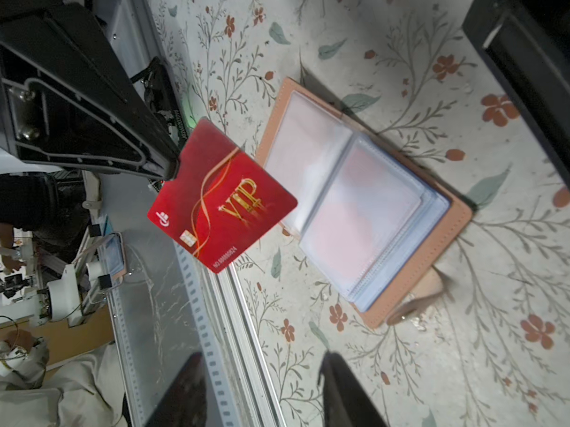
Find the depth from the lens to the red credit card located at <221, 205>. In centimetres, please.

16

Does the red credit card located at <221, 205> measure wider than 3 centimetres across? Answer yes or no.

Yes

